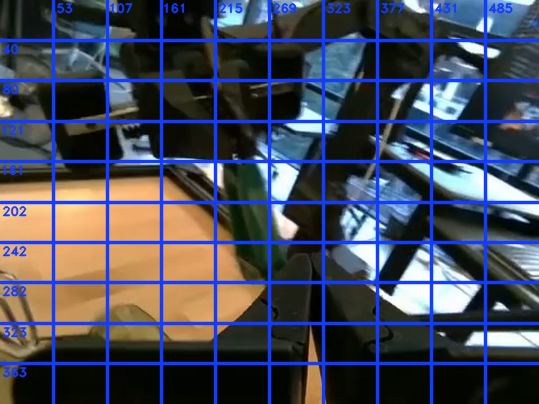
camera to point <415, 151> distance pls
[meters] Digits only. 1.233
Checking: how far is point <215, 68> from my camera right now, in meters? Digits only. 0.241
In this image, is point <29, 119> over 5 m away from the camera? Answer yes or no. No
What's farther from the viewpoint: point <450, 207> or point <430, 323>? point <450, 207>
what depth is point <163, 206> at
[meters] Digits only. 0.685
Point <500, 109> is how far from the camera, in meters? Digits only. 0.957
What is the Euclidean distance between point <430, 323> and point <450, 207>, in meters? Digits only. 0.634
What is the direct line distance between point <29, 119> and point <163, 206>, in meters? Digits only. 2.320
